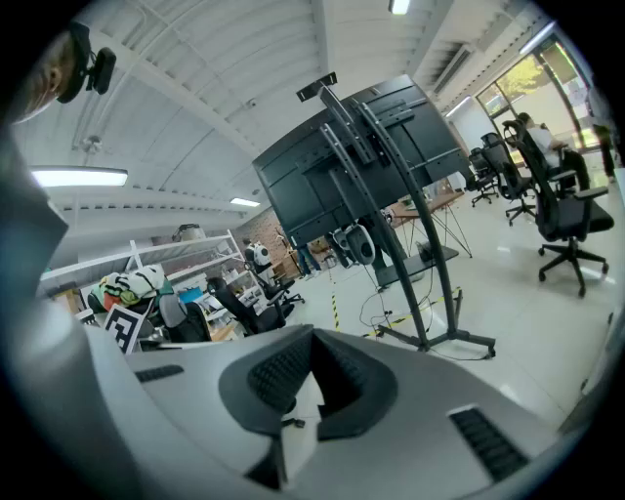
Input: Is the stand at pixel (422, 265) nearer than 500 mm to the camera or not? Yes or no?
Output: No
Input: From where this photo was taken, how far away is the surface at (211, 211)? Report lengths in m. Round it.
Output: 3.45 m
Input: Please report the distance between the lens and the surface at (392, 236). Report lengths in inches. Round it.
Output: 25 in
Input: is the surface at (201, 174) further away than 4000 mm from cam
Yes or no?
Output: No
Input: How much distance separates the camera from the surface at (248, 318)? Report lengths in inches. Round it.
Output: 51 in
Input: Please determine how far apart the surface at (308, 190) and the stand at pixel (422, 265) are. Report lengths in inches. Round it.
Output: 31 in
